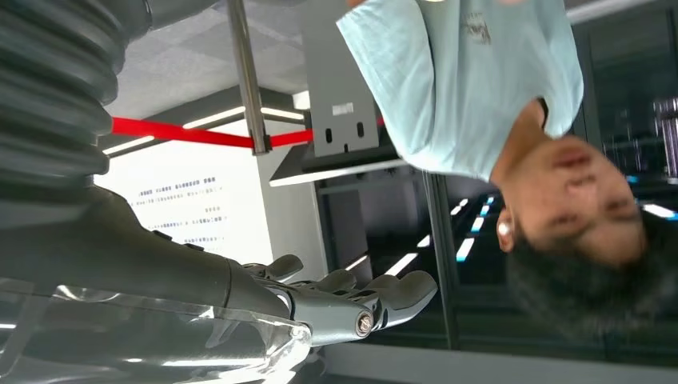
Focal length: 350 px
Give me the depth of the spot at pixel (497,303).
2.85 m

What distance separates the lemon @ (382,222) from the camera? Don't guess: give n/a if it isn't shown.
n/a

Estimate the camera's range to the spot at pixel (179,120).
2.60 m

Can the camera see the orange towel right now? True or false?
false

